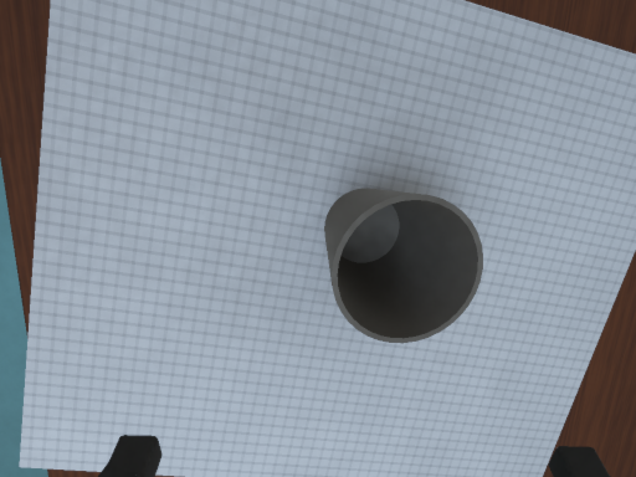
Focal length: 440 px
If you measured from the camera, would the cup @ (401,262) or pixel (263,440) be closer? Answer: Looks like the cup @ (401,262).
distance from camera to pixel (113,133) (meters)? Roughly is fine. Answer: Approximately 0.27 m.
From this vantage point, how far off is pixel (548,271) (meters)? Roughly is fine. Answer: I'd say 0.35 m.
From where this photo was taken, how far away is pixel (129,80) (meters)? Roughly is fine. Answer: Its depth is about 0.26 m.
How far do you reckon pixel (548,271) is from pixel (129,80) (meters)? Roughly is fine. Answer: The distance is about 0.33 m.
